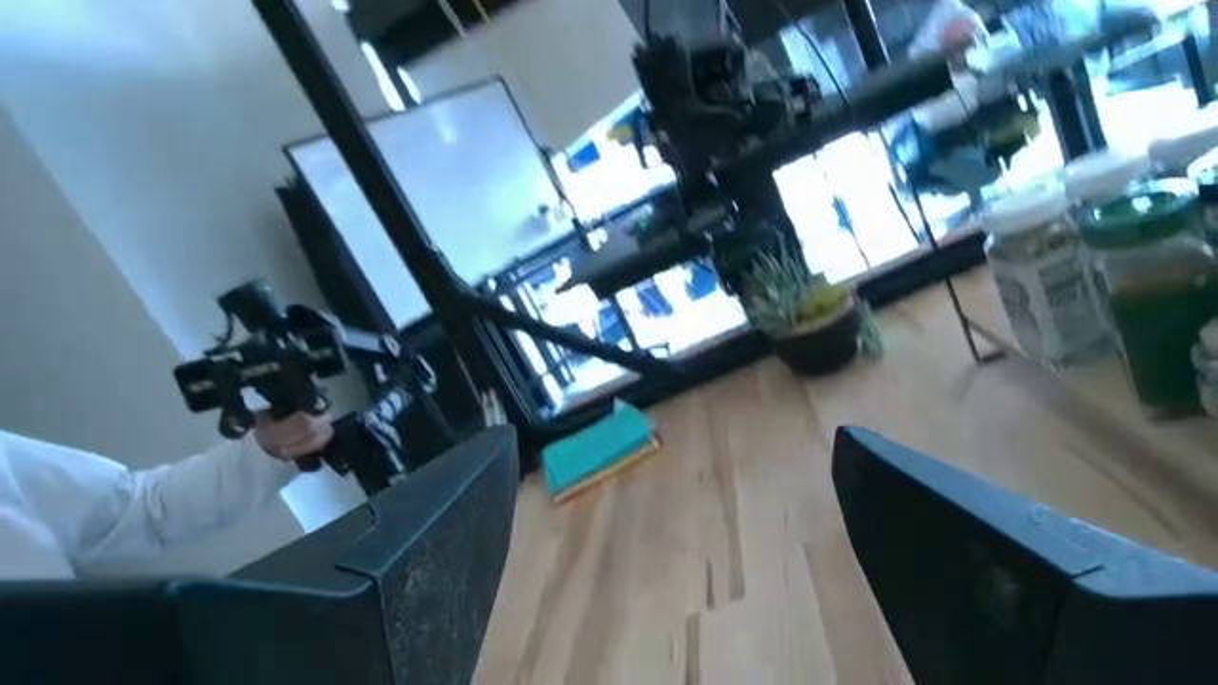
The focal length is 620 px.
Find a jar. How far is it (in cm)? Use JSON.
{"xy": [1034, 259], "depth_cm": 35.9}
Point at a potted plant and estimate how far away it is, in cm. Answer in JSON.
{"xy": [805, 313], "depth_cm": 61.6}
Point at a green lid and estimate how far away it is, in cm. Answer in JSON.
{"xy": [1148, 215], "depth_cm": 26.9}
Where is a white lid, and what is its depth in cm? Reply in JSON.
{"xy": [1034, 206], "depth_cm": 34.9}
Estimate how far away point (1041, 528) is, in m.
0.068
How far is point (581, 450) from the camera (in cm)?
71.9
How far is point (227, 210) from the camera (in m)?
2.347
